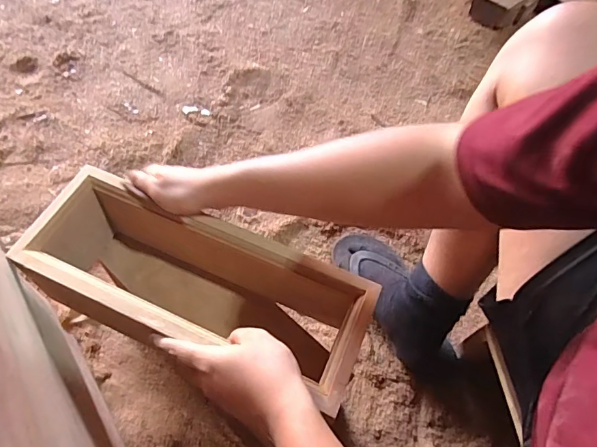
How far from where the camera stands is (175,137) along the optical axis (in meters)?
0.910

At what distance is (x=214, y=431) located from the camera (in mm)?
634

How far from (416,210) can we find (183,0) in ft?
3.483

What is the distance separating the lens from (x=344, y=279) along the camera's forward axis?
1.582 ft

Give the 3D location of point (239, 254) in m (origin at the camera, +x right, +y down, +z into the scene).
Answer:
(-0.071, 0.037, 0.514)

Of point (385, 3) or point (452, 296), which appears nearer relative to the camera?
point (452, 296)

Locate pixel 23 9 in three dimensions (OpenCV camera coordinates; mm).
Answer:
(-705, -548, 1074)

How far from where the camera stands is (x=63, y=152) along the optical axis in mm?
861

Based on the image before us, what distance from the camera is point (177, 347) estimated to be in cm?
42.5

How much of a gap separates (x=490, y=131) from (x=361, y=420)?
49.5 cm

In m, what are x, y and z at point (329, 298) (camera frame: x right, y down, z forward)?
(0.035, 0.088, 0.506)

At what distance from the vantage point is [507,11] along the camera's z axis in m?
1.039

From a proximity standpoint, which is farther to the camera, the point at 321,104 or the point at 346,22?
the point at 346,22

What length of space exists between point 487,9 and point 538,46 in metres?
0.705

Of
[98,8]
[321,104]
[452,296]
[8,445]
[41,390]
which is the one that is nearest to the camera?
[8,445]

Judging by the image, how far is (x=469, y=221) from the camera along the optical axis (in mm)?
381

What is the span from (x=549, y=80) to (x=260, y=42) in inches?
30.83

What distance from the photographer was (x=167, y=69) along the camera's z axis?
1013 mm

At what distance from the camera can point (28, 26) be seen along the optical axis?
1.042 metres

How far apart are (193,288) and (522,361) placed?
1.320ft

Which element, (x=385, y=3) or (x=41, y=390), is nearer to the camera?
(x=41, y=390)

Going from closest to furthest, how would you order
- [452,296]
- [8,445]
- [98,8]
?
[8,445], [452,296], [98,8]

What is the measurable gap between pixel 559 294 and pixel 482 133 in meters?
0.217
